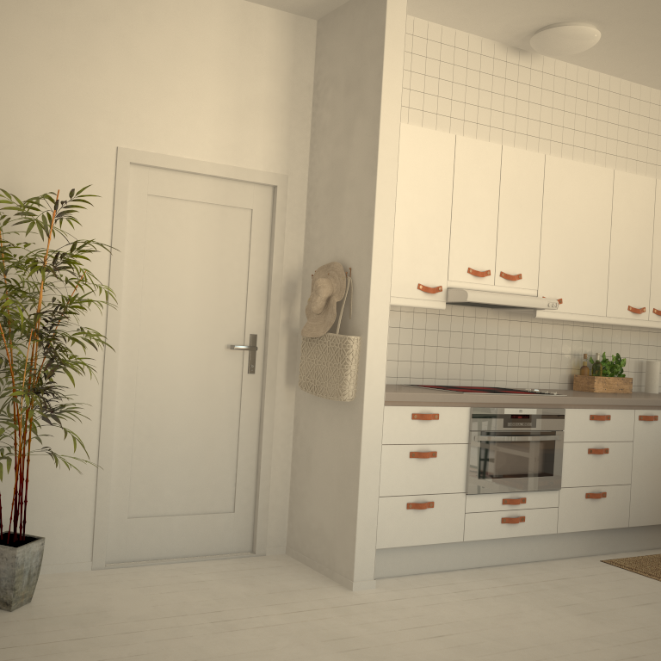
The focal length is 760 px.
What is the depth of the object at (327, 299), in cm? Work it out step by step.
Edge pixels: (333, 262), (319, 336)
Real span: about 38.0 cm
Span in pixels = sqrt((333 - 319)^2 + (336 - 262)^2) = 75 px
Depth = focal length * real span / span in pixels = 760 * 38.0 / 75 = 385.1 cm
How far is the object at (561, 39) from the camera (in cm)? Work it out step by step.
Edge pixels: (529, 41), (601, 36)
Real span: about 38.8 cm
Span in pixels = sqrt((601 - 529)^2 + (41 - 36)^2) = 72 px
Depth = focal length * real span / span in pixels = 760 * 38.8 / 72 = 409.6 cm
